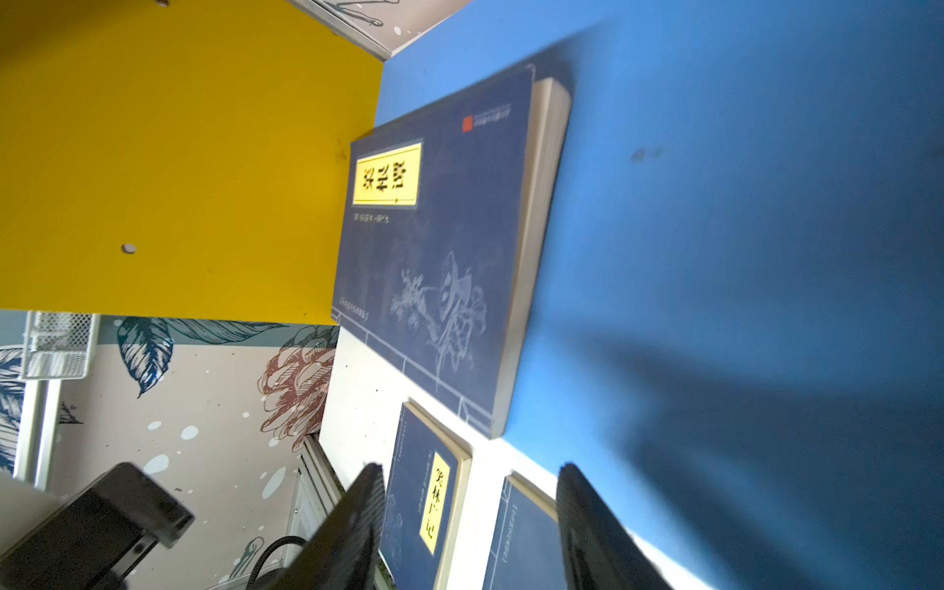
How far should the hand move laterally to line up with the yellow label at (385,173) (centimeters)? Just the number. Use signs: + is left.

+5

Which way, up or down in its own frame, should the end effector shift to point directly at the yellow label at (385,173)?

up

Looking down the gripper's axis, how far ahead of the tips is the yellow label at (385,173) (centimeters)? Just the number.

16

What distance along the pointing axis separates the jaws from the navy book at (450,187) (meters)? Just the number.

0.10

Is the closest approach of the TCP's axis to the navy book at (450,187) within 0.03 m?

no

